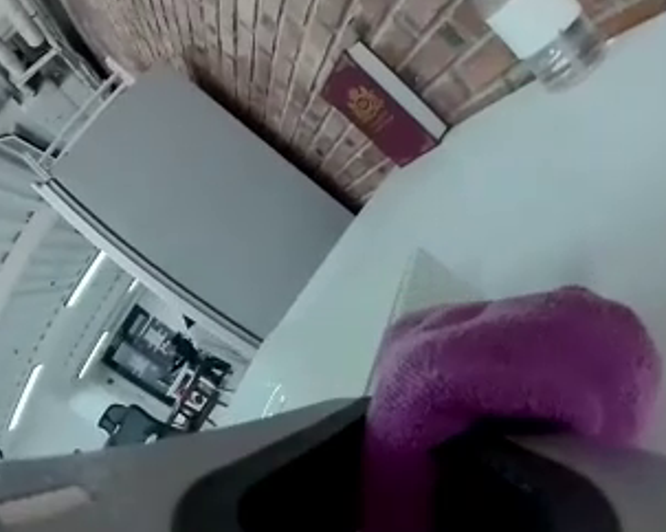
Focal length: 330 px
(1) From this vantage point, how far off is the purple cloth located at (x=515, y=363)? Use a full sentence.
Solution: The range from the camera to the purple cloth located at (x=515, y=363) is 3.1 in.
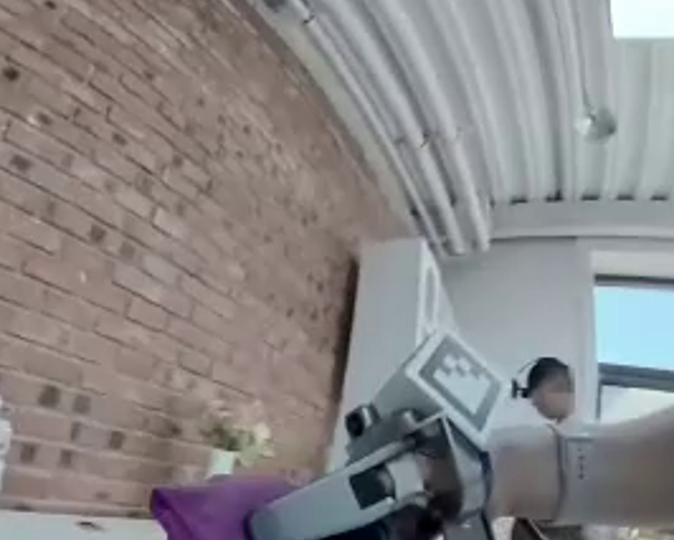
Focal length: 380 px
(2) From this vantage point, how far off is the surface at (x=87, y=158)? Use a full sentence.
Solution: The range from the camera to the surface at (x=87, y=158) is 28.6 in.
